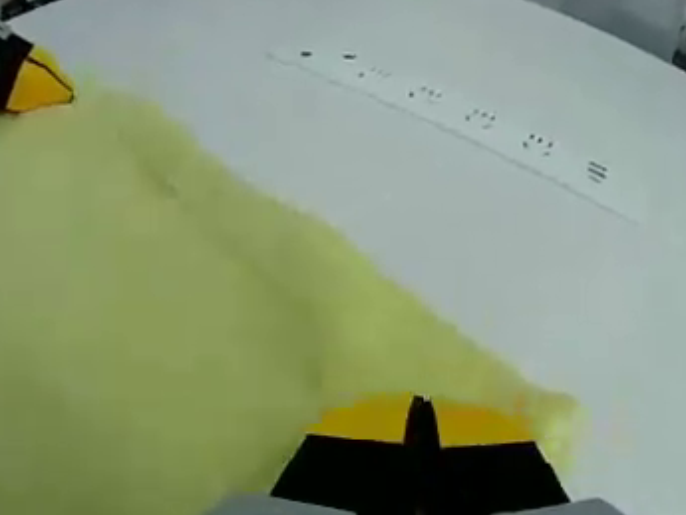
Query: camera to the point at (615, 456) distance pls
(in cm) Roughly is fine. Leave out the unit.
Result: 11
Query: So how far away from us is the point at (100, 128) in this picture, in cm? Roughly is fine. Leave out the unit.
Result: 20
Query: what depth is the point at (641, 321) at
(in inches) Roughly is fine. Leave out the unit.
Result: 6
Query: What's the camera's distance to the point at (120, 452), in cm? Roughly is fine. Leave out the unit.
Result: 10
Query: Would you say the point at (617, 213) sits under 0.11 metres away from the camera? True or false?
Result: false
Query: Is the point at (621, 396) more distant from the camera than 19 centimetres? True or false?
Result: false
